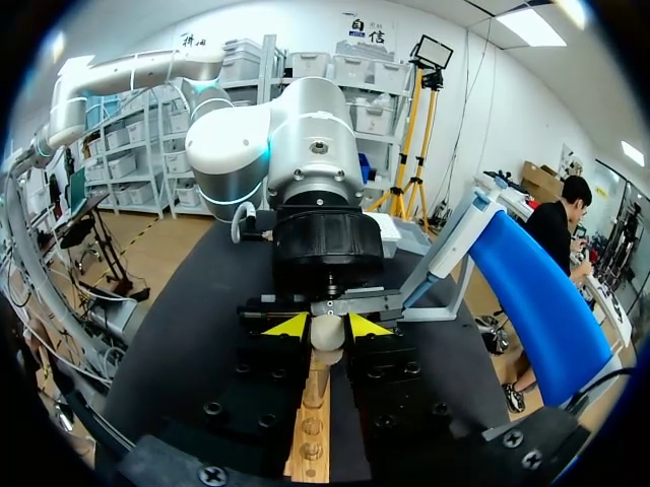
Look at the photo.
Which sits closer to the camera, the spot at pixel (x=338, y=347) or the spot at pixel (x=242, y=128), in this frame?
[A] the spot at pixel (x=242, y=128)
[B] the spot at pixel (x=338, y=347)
[B]
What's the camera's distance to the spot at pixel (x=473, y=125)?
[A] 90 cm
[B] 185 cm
[B]
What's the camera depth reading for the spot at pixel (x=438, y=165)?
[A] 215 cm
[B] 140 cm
[A]
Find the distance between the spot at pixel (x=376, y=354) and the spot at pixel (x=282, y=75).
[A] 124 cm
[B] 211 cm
[B]
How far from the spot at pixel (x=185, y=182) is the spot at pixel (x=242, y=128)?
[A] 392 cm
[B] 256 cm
[B]
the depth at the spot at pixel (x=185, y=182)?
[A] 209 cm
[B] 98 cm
[A]
